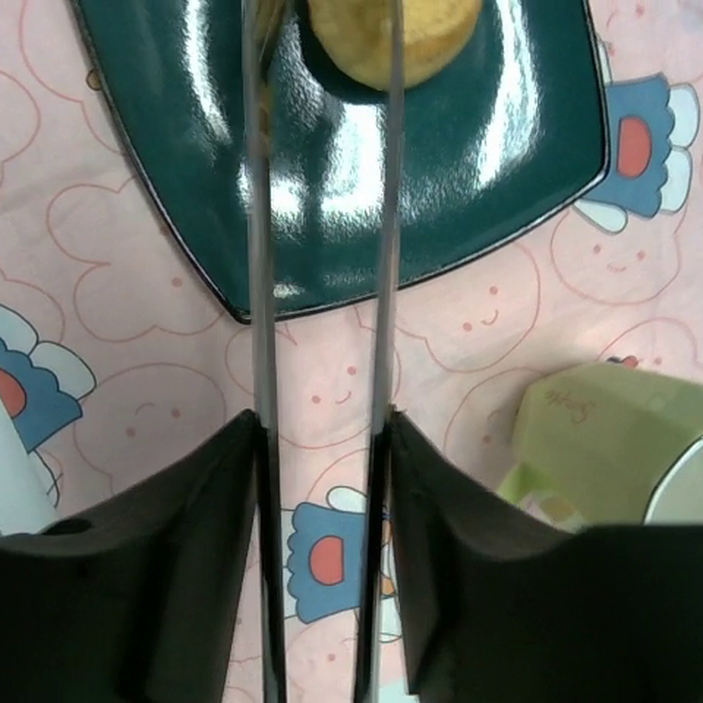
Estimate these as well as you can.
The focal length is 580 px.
lateral correction for the teal plate located at x=504, y=128 ... Right.
viewer distance to the bread located at x=352, y=28 ... 19.1 cm.
tool tip to the teal plate located at x=504, y=128 along axis ... 13.5 cm.
the bread located at x=352, y=28 L-R distance from jaws ... Right by 0.7 cm.
